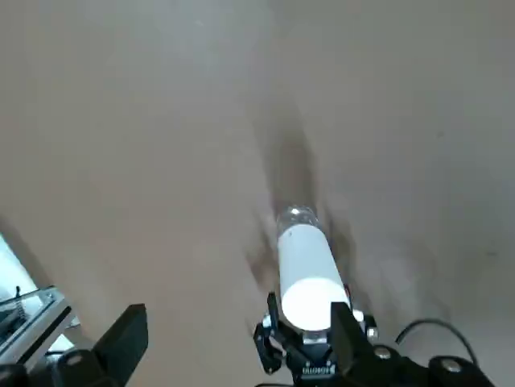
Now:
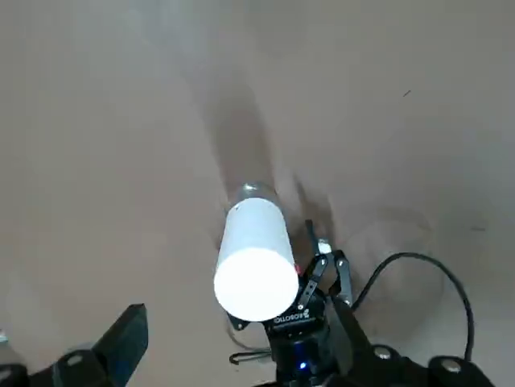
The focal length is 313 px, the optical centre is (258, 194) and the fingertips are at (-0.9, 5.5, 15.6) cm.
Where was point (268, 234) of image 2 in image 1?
[321, 264]
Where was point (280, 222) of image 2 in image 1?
[328, 251]
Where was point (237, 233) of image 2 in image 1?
[295, 261]
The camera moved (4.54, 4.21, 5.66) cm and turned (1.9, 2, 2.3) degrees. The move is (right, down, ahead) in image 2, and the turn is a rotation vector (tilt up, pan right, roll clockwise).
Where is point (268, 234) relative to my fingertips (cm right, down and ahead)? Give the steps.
Match in image 1: (321, 264)
Lens distortion: small
Corrected for the turn = (321, 264) rotated by (-1.9, -2, -2.3) degrees = (313, 272)
Disparity in x = 313 - 268 = 45 px
Pixels from centre = 313 - 258 = 55 px
Depth = (focal length * move right - pixels from centre * move ahead) / disparity = (313 * 4.54 - 55 * 5.66) / 45 = (1421.02 - 311.3) / 45 = 1109.72 / 45 = 24.7 cm
Right of the camera = (x - centre x) * depth / focal length = (268 - 258) * 24.7 / 313 = 0.8 cm
Down from the camera = (y - centre y) * depth / focal length = (234 - 194) * 24.7 / 313 = 3.2 cm
From the fingertips = (right, down, depth) - fingertips = (0.8, 3.2, 24.7) - (-0.9, 5.5, 15.6) = (1.7, -2.3, 9.1) cm
Between the fingers? no
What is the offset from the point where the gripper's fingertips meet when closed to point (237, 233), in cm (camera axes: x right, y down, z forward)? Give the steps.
Match in image 1: (295, 261)
Lens distortion: small
Corrected for the turn = (295, 261) rotated by (-1.9, -2, -2.3) degrees = (287, 270)
Disparity in x = 287 - 237 = 50 px
Pixels from centre = 287 - 258 = 29 px
Depth = (focal length * move right - pixels from centre * move ahead) / disparity = (313 * 4.54 - 29 * 5.66) / 50 = (1421.02 - 164.14) / 50 = 1256.88 / 50 = 25.1 cm
Right of the camera = (x - centre x) * depth / focal length = (237 - 258) * 25.1 / 313 = -1.7 cm
Down from the camera = (y - centre y) * depth / focal length = (233 - 194) * 25.1 / 313 = 3.1 cm
From the fingertips = (right, down, depth) - fingertips = (-1.7, 3.1, 25.1) - (-0.9, 5.5, 15.6) = (-0.8, -2.4, 9.5) cm
Between the fingers? no
